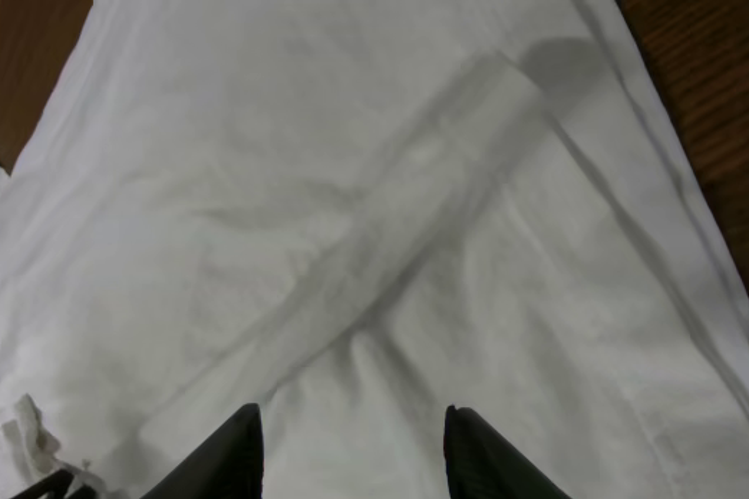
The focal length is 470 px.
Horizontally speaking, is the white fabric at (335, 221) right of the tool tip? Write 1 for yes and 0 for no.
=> 0
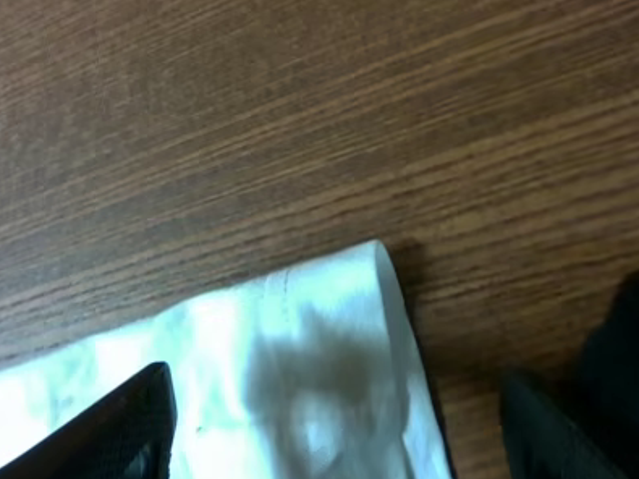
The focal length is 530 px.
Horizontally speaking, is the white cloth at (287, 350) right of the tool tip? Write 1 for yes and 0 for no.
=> 0
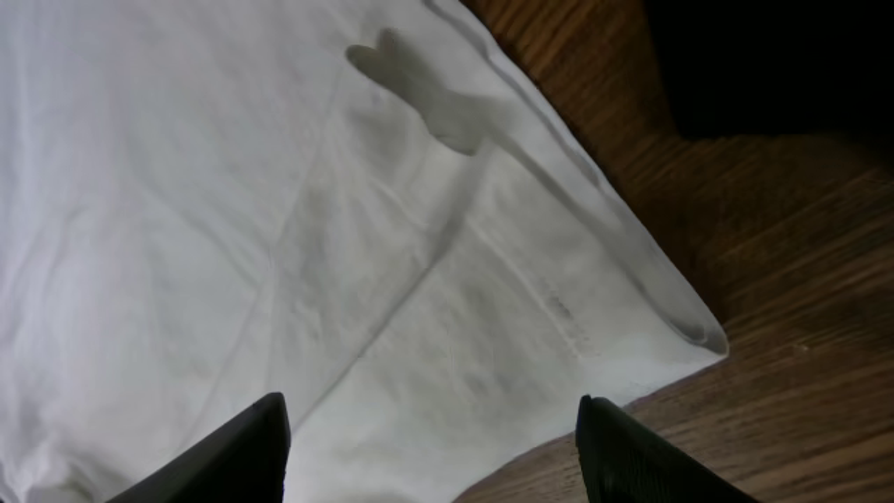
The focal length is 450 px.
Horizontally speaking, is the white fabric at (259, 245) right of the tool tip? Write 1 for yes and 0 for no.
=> 0
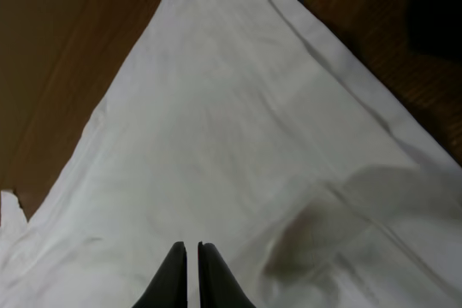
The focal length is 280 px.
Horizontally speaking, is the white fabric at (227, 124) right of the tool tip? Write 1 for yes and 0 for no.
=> 1
